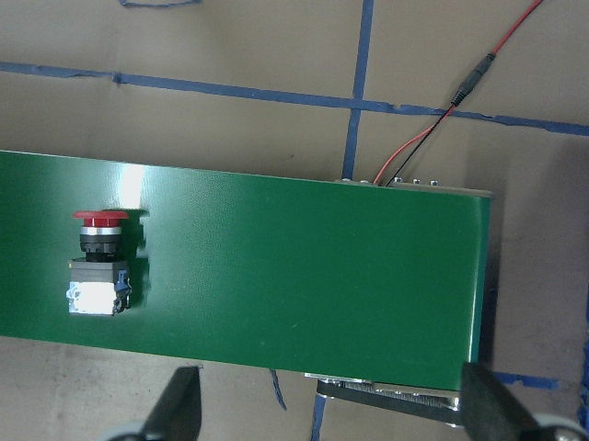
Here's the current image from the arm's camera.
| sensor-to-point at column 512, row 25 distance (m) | 0.408 |
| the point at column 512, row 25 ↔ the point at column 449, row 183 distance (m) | 0.164 |
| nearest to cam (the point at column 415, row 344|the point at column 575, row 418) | point at column 415, row 344 |
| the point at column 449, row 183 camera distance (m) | 0.404 |
